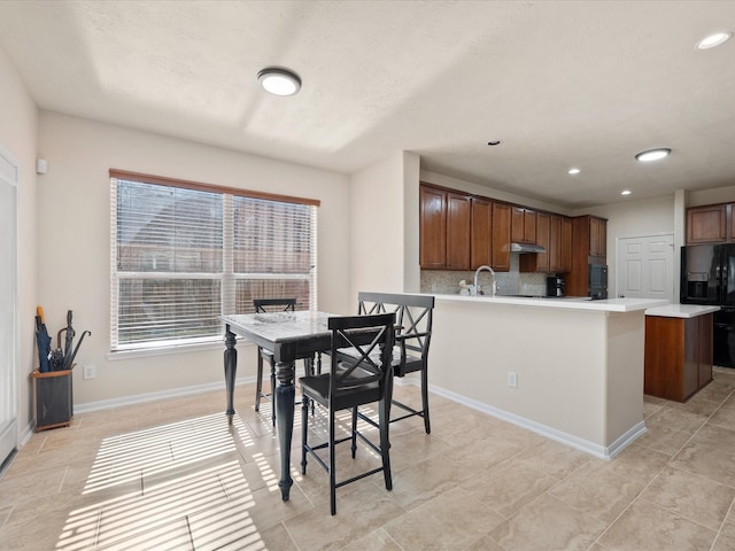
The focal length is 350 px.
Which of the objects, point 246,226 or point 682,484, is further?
point 246,226

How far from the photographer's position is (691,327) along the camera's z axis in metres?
3.48

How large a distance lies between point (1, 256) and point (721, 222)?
7.92 metres

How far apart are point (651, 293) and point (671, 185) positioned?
6.21 ft

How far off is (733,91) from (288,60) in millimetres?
3196

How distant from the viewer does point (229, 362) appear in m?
2.88

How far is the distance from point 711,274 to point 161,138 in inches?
281

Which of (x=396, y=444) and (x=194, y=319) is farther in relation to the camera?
(x=194, y=319)

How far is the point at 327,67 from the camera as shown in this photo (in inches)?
90.6

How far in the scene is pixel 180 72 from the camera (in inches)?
93.0

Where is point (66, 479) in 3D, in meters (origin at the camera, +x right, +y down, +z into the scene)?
(-1.81, 1.22, 2.07)

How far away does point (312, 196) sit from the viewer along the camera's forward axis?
4.42 m

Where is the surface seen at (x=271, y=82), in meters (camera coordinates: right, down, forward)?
(-0.67, -1.34, 2.40)

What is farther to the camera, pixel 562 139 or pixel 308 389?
pixel 562 139

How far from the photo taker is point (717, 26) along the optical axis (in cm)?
189

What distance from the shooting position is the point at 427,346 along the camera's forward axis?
2676 millimetres

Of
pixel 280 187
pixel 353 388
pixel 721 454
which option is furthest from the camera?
pixel 280 187

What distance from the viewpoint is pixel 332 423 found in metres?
1.78

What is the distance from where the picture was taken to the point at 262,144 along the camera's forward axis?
143 inches

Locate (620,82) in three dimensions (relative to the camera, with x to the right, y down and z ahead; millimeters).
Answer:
(1782, -1362, 2438)

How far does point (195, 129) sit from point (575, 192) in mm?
5552

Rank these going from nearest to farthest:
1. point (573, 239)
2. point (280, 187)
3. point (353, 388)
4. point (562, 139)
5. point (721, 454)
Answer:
point (353, 388) → point (721, 454) → point (562, 139) → point (280, 187) → point (573, 239)

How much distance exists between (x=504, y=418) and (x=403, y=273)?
173cm
